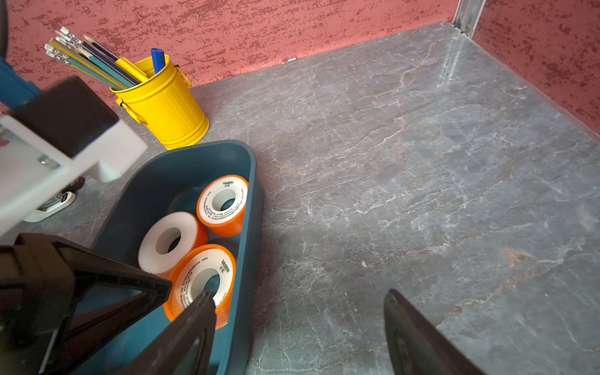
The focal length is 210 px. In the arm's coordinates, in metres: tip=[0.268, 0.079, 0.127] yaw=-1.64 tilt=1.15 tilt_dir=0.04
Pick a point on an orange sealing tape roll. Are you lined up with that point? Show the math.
Orange sealing tape roll: at (228, 188)
Where the gripper would land if it went straight down: (327, 332)
Error right in the image ≈ -0.111 m
Error up in the image ≈ 0.142 m
Image right, in the arm's axes = (cos(yaw), sin(yaw)) = (cos(-1.64), sin(-1.64)) = (-0.069, -0.998)
Image up, in the arm's axes = (-sin(yaw), cos(yaw)) = (0.998, -0.069)
Move = error right * image right + error up * image up = -0.111 * (-0.069, -0.998) + 0.142 * (0.998, -0.069) = (0.149, 0.101) m
Target = tip + move = (0.268, 0.079) + (0.149, 0.101) = (0.417, 0.180) m
Distance to move = sqrt(0.149^2 + 0.101^2) = 0.180 m
Lined up (within 0.02 m)? 0.180 >= 0.02, so no
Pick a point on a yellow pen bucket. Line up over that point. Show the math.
Yellow pen bucket: at (159, 102)
Where the gripper would land if it went straight down: (327, 332)
Error right in the image ≈ -0.219 m
Error up in the image ≈ 0.263 m
Image right, in the arm's axes = (cos(yaw), sin(yaw)) = (cos(-1.64), sin(-1.64)) = (-0.069, -0.998)
Image up, in the arm's axes = (-sin(yaw), cos(yaw)) = (0.998, -0.069)
Move = error right * image right + error up * image up = -0.219 * (-0.069, -0.998) + 0.263 * (0.998, -0.069) = (0.278, 0.200) m
Target = tip + move = (0.268, 0.079) + (0.278, 0.200) = (0.546, 0.279) m
Distance to move = sqrt(0.278^2 + 0.200^2) = 0.342 m
Already lined up (within 0.02 m)? 0.342 >= 0.02, so no
